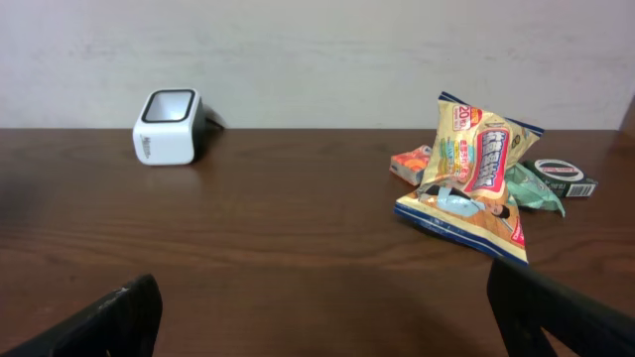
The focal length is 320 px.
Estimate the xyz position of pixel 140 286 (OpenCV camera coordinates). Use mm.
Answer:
(-46, 29, 84)

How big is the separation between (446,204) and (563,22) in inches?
16.96

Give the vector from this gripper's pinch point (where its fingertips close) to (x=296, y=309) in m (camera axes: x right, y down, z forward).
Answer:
(-0.016, 0.081, 0.185)

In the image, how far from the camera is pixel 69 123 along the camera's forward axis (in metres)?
0.619

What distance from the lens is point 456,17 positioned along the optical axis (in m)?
0.513

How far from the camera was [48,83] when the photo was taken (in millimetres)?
578

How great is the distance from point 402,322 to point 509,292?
0.207 meters

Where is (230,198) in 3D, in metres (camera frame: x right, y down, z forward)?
(-0.111, 0.029, 0.424)

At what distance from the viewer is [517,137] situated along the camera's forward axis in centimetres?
37.0

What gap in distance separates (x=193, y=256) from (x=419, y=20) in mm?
480

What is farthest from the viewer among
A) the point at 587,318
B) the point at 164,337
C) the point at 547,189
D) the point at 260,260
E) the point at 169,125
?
the point at 169,125

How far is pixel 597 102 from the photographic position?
58.5cm

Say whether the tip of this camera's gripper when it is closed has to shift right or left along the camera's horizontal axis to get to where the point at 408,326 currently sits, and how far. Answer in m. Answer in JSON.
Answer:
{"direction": "right", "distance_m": 0.078}

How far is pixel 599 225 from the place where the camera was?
0.372 metres

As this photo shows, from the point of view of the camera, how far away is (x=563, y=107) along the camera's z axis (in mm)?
590

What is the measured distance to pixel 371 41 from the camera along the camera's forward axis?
0.530 metres

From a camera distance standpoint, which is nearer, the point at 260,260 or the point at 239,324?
the point at 239,324

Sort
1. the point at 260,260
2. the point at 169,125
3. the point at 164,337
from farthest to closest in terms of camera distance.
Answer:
1. the point at 169,125
2. the point at 260,260
3. the point at 164,337

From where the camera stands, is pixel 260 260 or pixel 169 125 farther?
pixel 169 125

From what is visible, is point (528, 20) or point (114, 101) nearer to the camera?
point (528, 20)

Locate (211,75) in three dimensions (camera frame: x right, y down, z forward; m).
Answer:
(-0.180, -0.178, 0.563)

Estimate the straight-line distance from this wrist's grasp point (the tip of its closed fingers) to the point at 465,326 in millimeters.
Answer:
228

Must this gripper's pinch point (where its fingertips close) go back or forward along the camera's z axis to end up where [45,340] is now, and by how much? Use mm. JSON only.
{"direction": "back", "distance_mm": 33}

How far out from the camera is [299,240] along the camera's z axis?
0.356 meters

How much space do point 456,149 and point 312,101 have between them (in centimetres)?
28.5

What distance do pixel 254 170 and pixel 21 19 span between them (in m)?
0.460

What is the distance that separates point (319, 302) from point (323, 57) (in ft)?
1.332
